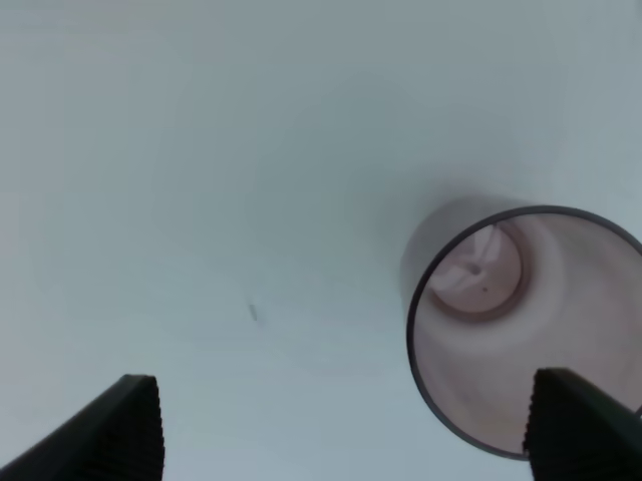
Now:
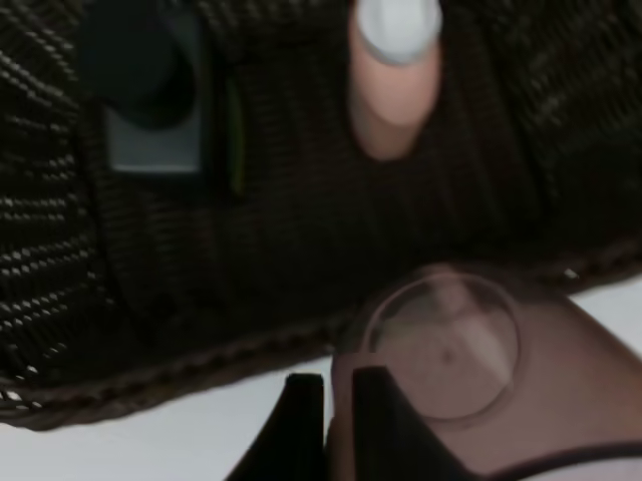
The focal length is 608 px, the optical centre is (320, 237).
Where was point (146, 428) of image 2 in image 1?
[15, 52]
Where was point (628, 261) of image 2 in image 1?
out of view
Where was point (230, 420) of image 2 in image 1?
[110, 14]
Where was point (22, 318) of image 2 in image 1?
out of view
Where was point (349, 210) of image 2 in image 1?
out of view
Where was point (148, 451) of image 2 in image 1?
[26, 79]
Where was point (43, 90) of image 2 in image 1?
out of view
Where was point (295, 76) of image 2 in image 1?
out of view
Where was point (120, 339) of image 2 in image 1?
out of view
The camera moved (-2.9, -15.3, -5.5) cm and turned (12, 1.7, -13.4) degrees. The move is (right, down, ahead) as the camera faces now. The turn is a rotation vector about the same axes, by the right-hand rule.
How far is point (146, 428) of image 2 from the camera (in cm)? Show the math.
Same point in image 1: (15, 52)
Lens distortion: small
Corrected for the turn = (15, 52) rotated by (-12, -1.7, 13.4) degrees = (44, 118)
Disparity in y = 118 - 428 = -310 px
Pixels from centre = 118 - 237 = -119 px
Depth = (focal length * move down - pixels from centre * move ahead) / disparity = (608 * (-15.3) - (-119) * (-5.5)) / (-310) = (-9302.4 - 654.5) / (-310) = -9956.9 / (-310) = 32.1 cm
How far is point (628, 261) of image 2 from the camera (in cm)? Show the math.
Same point in image 1: out of view, so can't triangulate
Depth ~ 22.3 cm
